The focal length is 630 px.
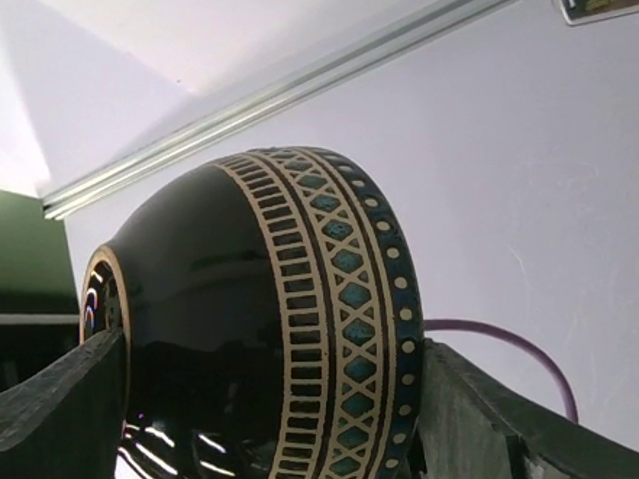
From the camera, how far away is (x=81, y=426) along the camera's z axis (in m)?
0.101

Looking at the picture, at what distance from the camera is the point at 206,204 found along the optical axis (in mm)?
146

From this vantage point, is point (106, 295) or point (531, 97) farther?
point (531, 97)

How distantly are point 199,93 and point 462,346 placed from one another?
45.3cm

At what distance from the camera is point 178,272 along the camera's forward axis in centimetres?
13.9

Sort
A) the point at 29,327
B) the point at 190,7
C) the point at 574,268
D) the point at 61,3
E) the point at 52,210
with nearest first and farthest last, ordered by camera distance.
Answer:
the point at 61,3 → the point at 190,7 → the point at 574,268 → the point at 52,210 → the point at 29,327

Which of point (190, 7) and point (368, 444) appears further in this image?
point (190, 7)

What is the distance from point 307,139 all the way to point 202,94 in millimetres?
148

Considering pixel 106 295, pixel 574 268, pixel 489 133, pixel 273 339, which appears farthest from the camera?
pixel 489 133

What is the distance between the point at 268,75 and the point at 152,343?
2.354 ft

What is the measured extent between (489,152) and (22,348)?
6.808ft

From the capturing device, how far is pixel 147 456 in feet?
0.472

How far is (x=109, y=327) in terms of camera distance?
152mm

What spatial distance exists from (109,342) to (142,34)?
0.593 meters

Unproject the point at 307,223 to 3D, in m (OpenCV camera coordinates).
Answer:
(-0.003, -0.003, 0.141)

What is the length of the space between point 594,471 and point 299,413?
0.070 m

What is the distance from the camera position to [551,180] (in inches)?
28.17

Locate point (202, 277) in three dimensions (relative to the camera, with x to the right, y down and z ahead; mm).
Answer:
(-26, 8, 137)

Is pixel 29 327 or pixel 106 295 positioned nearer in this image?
pixel 106 295

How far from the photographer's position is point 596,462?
7.7cm

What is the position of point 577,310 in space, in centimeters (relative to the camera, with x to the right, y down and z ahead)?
(27.9, 7.8, 69.0)

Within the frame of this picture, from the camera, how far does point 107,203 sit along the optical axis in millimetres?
943

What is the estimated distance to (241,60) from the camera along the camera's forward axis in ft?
2.500
